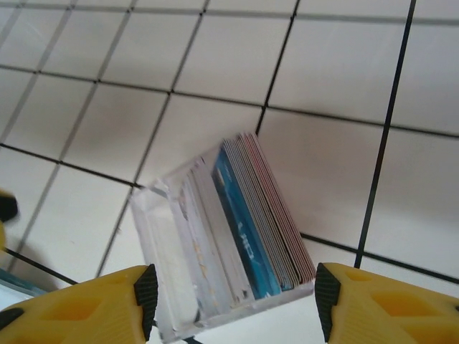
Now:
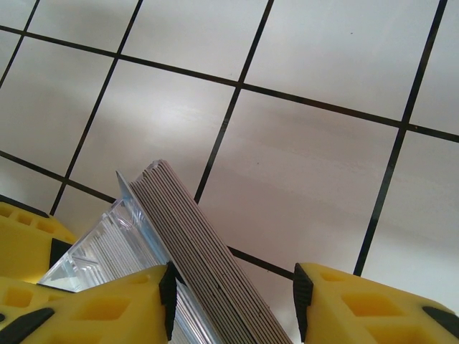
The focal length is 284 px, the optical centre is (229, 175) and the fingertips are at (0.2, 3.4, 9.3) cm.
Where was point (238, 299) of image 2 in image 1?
[281, 223]
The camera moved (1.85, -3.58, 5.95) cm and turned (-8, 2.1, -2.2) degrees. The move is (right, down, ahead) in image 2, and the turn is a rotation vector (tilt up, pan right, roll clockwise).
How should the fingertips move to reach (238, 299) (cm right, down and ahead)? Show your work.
In image 1: (281, 223)
Lens distortion: small
Without the rotation = (281, 223) rotated by (8, -2.1, 2.2) degrees = (269, 184)
Parallax in y = 184 - 299 = -115 px
Pixels from centre = 184 - 175 = 9 px
Depth = (focal length · move down - pixels from centre · move ahead) / parallax = (284 · (-3.58) - 9 · 5.95) / (-115) = (-1016.72 - 53.55) / (-115) = -1070.27 / (-115) = 9.3 cm
Right of the camera = (x - centre x) · depth / focal length = (238 - 229) · 9.3 / 284 = 0.3 cm
Down from the camera = (y - centre y) · depth / focal length = (299 - 175) · 9.3 / 284 = 4.1 cm
Offset = (right, down, depth) - fingertips = (0.3, 4.1, 9.3) - (0.2, 3.4, 9.3) = (0.1, 0.7, 0.0) cm
Would the fingertips close on that exact spot? yes
